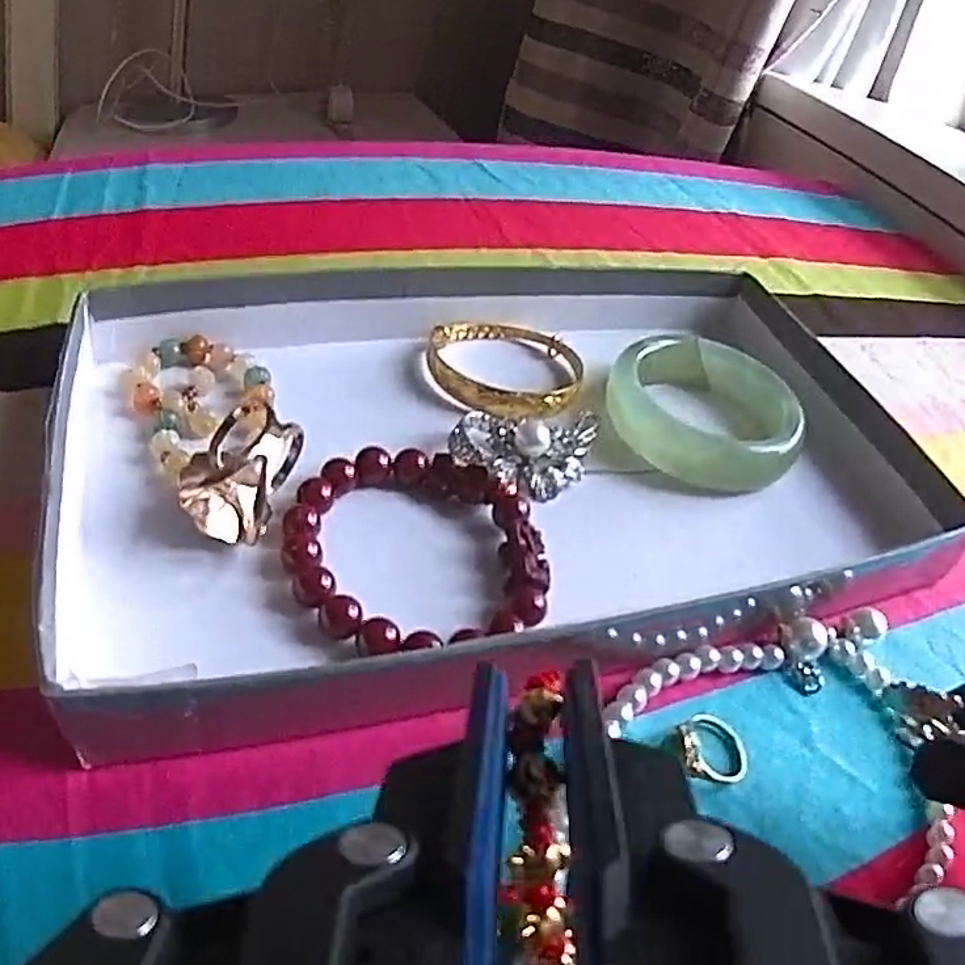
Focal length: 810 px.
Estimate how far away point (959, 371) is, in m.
0.42
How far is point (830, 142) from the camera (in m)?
0.67
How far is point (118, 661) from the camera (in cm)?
18.0
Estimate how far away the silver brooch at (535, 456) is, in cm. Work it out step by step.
Physical size ≈ 4.4 cm
Edges: (454, 456), (583, 457)
Size in pixels = sqrt((583 - 454)^2 + (457 - 456)^2) = 129 px
Distance from the camera = focal length * physical size / size in pixels = 810 * 4.4 / 129 = 27.6 cm
